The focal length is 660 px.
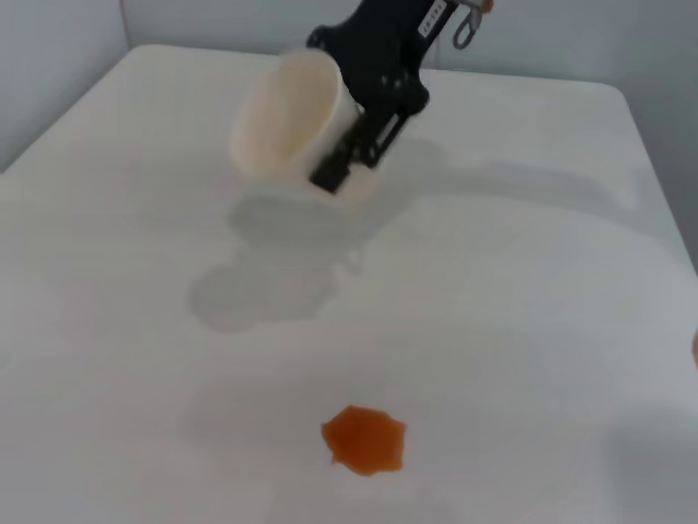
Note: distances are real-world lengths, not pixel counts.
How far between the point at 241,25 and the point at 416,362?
0.54 metres

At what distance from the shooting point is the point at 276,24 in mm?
799

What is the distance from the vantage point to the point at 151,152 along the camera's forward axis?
2.082 ft

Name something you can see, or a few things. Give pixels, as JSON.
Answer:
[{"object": "cup", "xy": [286, 115]}]

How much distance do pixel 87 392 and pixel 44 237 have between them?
17.2cm

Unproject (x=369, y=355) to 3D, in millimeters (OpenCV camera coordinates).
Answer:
(18, 60, 442)

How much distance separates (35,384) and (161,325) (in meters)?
0.09

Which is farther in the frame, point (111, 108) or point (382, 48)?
point (111, 108)

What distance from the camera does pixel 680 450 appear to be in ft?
1.29

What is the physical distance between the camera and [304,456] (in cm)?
38.0

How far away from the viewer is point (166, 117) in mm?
689

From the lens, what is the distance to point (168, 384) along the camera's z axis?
1.366 feet

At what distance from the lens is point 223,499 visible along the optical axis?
1.173 feet

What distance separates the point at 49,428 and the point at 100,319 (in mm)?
90

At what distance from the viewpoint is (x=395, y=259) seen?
524 mm

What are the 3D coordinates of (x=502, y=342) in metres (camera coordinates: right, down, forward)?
(0.110, 0.053, 0.457)

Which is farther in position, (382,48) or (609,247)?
(609,247)

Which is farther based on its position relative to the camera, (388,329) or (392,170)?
(392,170)
